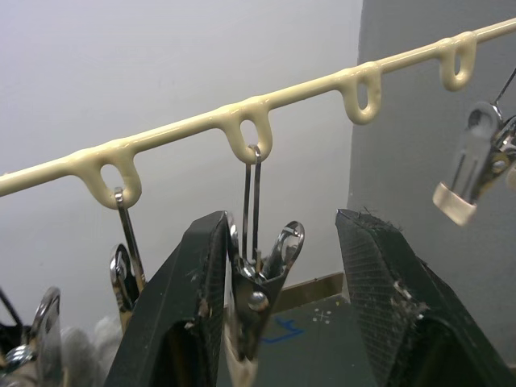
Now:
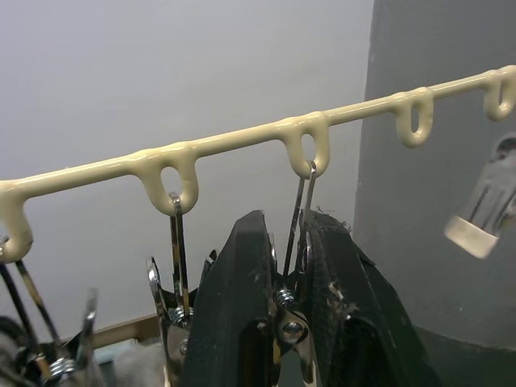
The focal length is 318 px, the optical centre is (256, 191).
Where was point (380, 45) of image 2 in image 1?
[368, 55]
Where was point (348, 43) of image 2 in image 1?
[336, 52]
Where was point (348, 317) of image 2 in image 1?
on the gripper
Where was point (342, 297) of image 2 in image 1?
on the gripper
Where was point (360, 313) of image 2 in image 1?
on the gripper
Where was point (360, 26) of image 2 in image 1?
[348, 35]
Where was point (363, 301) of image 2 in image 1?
on the gripper
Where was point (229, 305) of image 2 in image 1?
on the gripper
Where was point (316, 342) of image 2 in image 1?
on the gripper
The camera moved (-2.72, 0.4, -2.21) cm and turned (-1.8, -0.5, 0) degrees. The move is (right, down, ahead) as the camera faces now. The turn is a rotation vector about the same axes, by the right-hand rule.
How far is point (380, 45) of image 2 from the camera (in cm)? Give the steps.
Match in image 1: (368, 55)
Lens distortion: small
Without the rotation = (368, 55) rotated by (1.8, 0.5, 0) degrees = (373, 43)
Parallax in x = 373 − 380 = -7 px, too small to triangulate
Depth ≈ 80.9 cm
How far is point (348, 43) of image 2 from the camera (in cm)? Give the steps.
Match in image 1: (336, 52)
Lens distortion: small
Without the rotation = (336, 52) rotated by (1.8, 0.5, 0) degrees = (340, 40)
Parallax in x = 340 − 348 = -8 px, too small to triangulate
Depth ≈ 82.6 cm
